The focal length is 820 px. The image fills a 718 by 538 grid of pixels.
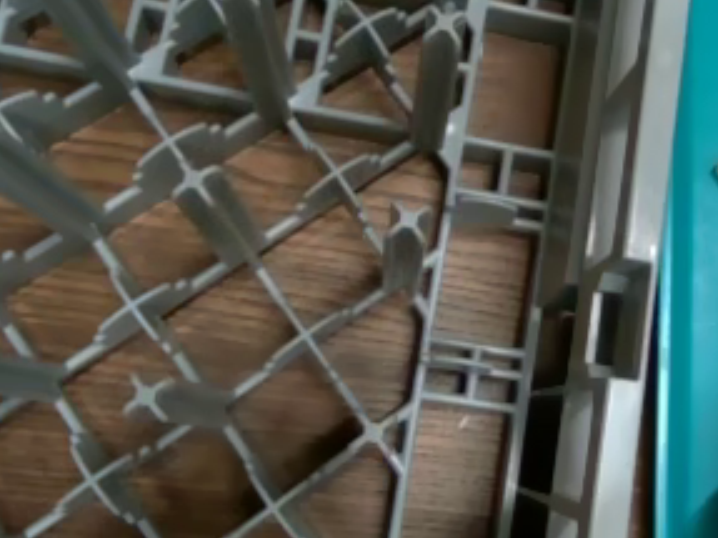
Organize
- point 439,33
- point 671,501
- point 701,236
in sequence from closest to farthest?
point 439,33 → point 671,501 → point 701,236

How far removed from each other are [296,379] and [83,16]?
0.126m

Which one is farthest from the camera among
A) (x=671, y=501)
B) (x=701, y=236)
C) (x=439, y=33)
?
(x=701, y=236)

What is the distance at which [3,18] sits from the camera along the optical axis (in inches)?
11.58

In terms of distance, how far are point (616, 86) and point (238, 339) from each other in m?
0.151

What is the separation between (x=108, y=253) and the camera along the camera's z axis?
281 millimetres

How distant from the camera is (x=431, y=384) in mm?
281

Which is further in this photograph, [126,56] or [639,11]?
[126,56]

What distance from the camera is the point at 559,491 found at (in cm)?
21.1

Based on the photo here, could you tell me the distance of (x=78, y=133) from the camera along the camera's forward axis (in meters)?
0.305

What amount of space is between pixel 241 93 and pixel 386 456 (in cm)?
13.2

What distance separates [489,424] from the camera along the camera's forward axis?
0.914ft

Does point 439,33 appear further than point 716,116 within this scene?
No

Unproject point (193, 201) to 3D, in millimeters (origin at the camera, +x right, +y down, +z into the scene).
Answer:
(-40, -16, 214)

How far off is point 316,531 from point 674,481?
124mm

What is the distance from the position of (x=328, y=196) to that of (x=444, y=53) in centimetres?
8.5

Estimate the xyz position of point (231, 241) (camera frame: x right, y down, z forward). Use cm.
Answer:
(-3.6, -0.8, 25.3)

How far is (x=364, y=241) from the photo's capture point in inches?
11.62

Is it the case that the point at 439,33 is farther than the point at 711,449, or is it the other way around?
the point at 711,449

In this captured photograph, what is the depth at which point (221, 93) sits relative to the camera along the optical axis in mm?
290

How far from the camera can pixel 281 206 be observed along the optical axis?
298mm

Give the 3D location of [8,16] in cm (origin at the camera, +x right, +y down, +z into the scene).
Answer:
(-11.2, -8.2, 29.4)

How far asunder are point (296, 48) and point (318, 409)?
0.412 ft
